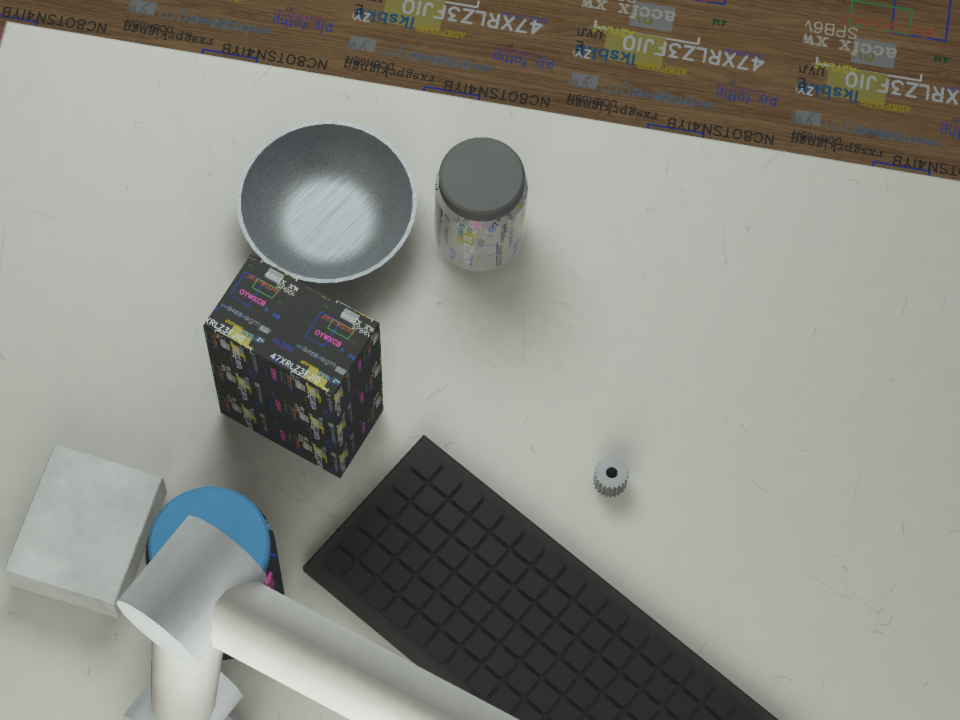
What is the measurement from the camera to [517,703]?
1.772 metres

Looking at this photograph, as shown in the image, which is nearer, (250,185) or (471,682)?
(471,682)

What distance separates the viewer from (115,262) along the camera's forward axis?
6.258ft

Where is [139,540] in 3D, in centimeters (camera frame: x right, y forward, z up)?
(-23.6, 179.5, -12.5)

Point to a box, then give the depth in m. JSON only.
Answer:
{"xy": [85, 530], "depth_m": 1.794}

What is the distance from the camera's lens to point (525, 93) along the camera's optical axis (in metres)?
2.686

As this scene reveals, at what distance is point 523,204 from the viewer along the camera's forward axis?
1843 mm

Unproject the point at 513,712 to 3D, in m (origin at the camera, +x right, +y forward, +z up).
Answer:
(0.023, 1.771, -0.241)

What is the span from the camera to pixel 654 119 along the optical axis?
105.40 inches

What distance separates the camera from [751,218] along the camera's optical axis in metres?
1.931

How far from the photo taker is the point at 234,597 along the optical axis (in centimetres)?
129.7

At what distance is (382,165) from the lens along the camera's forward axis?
6.298 feet

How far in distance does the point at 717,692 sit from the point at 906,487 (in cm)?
21.2

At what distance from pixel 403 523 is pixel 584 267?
0.245 meters

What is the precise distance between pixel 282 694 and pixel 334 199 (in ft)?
1.239

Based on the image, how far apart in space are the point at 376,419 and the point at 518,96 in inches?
35.03
